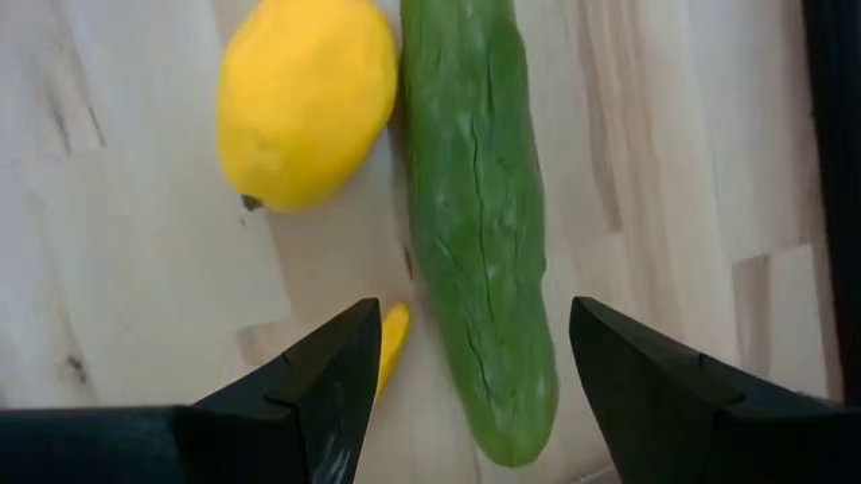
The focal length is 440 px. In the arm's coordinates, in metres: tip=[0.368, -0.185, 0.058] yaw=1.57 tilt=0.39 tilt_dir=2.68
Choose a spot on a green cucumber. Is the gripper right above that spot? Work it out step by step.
Green cucumber: at (479, 230)
Going straight down, the gripper lands at: (453, 302)
Offset right in the image ≈ 0.006 m
Offset up in the image ≈ 0.022 m
Image right, in the arm's axes = (cos(yaw), sin(yaw)) = (cos(1.57), sin(1.57)) = (0.001, 1.000)
Image up, in the arm's axes = (-sin(yaw), cos(yaw)) = (-1.000, 0.001)
Move = offset right × image right + offset up × image up = 0.006 × (0.001, 1.000) + 0.022 × (-1.000, 0.001) = (-0.022, 0.006) m
Target = tip + move = (0.368, -0.185) + (-0.022, 0.006) = (0.346, -0.179) m
Length of the move = √((-0.022)² + 0.006²) = 0.023 m
Lined up (within 0.02 m)? 0.023 ≥ 0.02, so no
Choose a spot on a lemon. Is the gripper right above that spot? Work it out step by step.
Lemon: at (308, 100)
Going straight down, the gripper lands at: (453, 302)
Offset right in the image ≈ -0.042 m
Offset up in the image ≈ 0.056 m
Image right, in the arm's axes = (cos(yaw), sin(yaw)) = (cos(1.57), sin(1.57)) = (0.001, 1.000)
Image up, in the arm's axes = (-sin(yaw), cos(yaw)) = (-1.000, 0.001)
Move = offset right × image right + offset up × image up = -0.042 × (0.001, 1.000) + 0.056 × (-1.000, 0.001) = (-0.056, -0.042) m
Target = tip + move = (0.368, -0.185) + (-0.056, -0.042) = (0.312, -0.227) m
Length of the move = √((-0.056)² + (-0.042)²) = 0.070 m
Lined up (within 0.02 m)? 0.070 ≥ 0.02, so no
